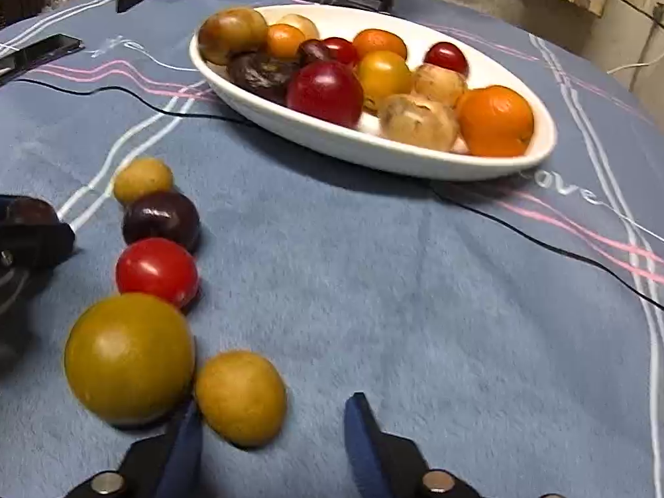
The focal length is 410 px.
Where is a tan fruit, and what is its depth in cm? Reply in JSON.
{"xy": [240, 398], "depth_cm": 10.8}
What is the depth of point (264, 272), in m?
0.160
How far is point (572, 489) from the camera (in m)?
0.109
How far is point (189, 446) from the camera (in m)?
0.103
